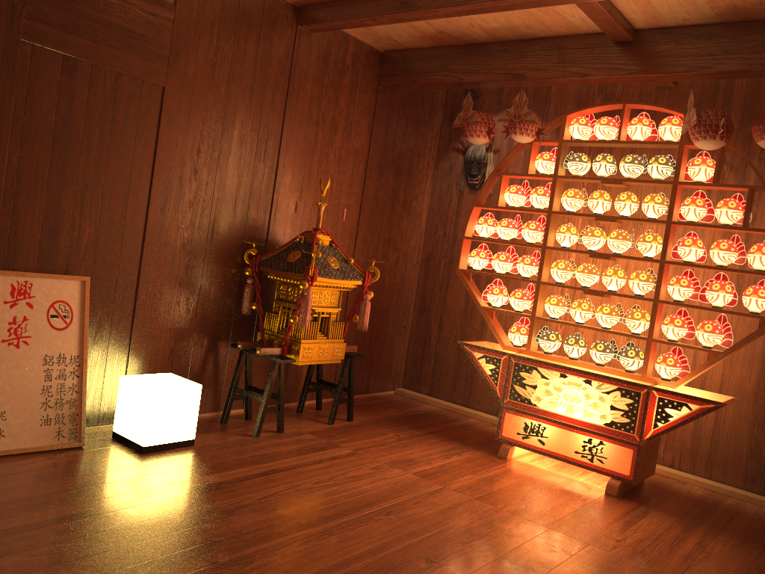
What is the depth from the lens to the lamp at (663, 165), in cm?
375.9
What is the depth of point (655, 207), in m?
3.70
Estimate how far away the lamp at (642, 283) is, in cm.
378.6
